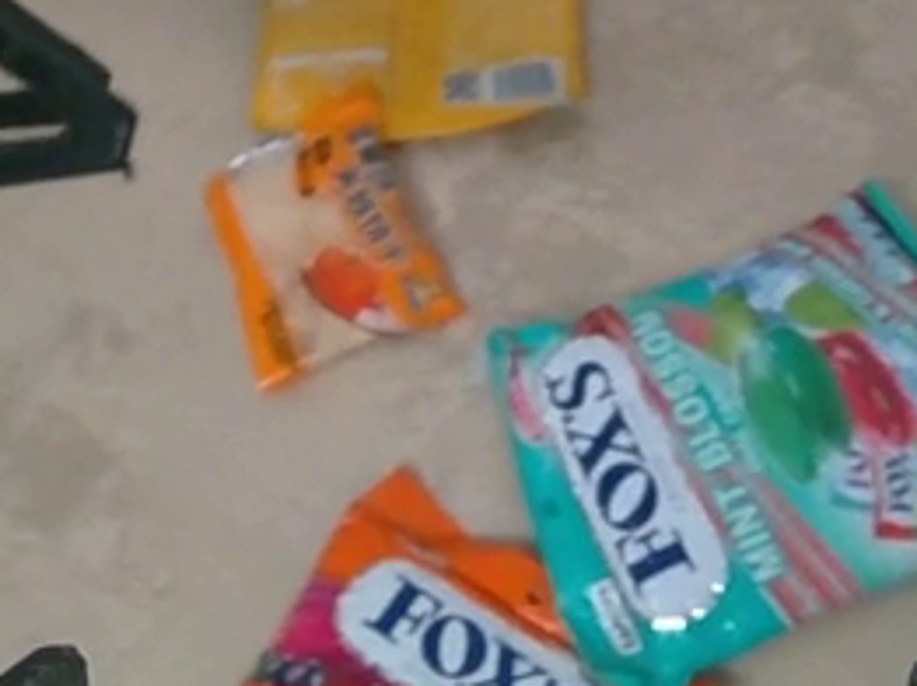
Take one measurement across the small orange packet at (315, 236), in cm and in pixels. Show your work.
True size ≈ 6.7 cm
Edges: (233, 268), (404, 203)
Size in the image = √((404 − 233)² + (268 − 203)²) = 183 px
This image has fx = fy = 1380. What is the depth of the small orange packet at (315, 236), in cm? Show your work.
Depth = focal length × true size ÷ size in the image = 1380 × 6.7 ÷ 183 = 50.5 cm
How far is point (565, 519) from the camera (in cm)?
44.0
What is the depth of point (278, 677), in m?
0.43
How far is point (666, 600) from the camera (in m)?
0.41
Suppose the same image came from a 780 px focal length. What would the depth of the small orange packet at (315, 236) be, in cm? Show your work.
Depth = focal length × true size ÷ size in the image = 780 × 6.7 ÷ 183 = 28.6 cm
